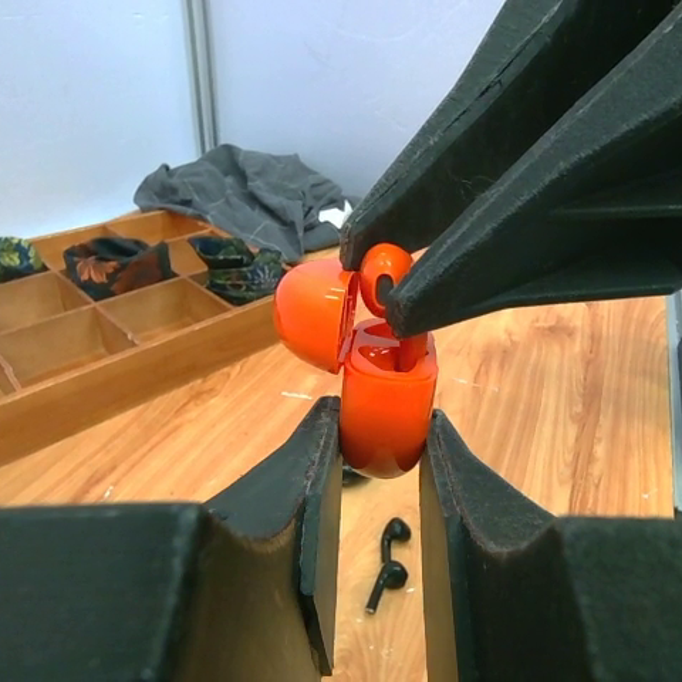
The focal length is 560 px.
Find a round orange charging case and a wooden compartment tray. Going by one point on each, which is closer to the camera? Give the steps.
Round orange charging case: pixel (391, 372), depth: about 11.2 cm
Wooden compartment tray: pixel (58, 361), depth: about 46.2 cm
Compare the depths: 11.2 < 46.2
Answer: round orange charging case
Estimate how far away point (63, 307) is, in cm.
52.1
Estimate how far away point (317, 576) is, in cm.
8.9
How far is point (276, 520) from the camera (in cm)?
7.2
